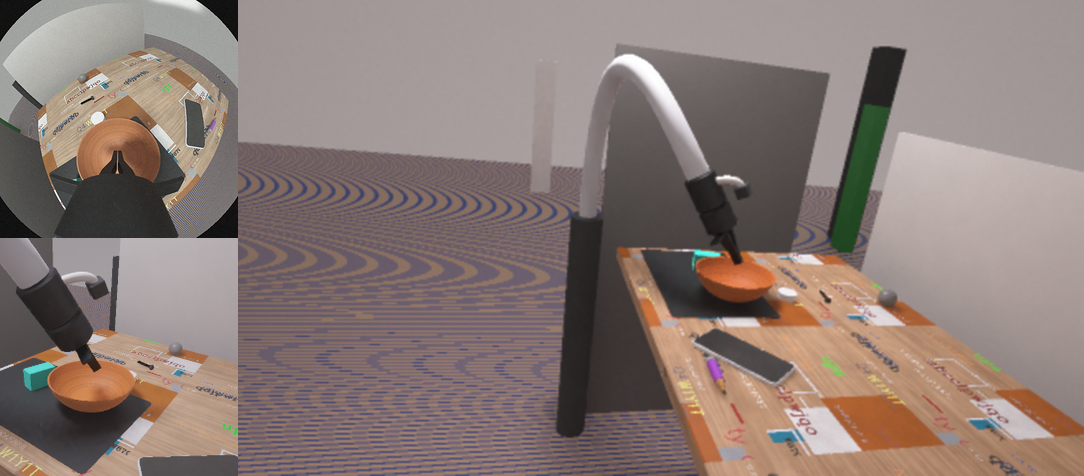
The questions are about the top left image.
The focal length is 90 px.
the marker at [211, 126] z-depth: 16.7 centimetres.
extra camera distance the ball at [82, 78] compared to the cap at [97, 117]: 8.1 centimetres.
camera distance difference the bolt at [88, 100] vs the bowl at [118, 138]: 7.4 centimetres.
